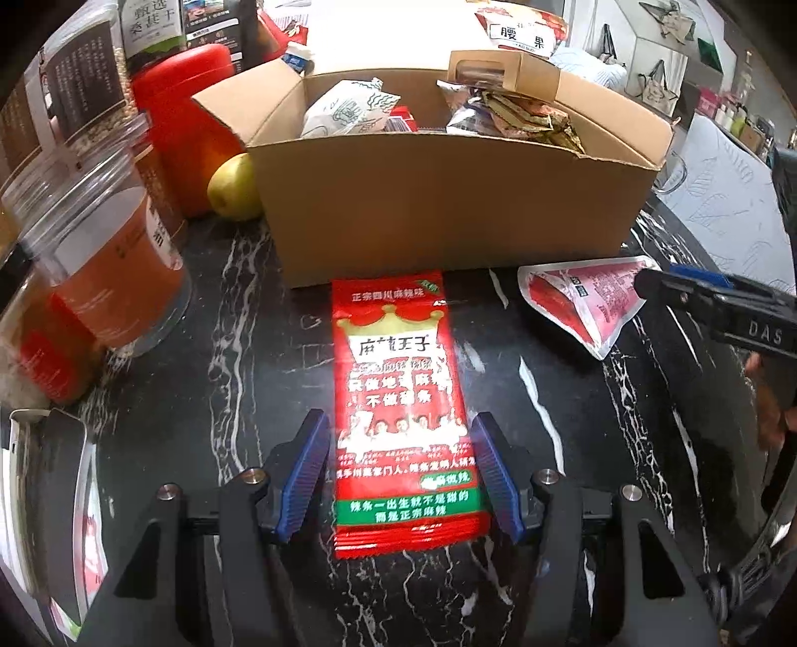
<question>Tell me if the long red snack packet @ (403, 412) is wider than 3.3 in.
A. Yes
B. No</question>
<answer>B. No</answer>
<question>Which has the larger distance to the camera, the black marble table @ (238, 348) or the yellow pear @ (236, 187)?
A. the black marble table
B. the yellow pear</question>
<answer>B. the yellow pear</answer>
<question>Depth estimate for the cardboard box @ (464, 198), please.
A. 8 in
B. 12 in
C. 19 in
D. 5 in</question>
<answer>D. 5 in</answer>
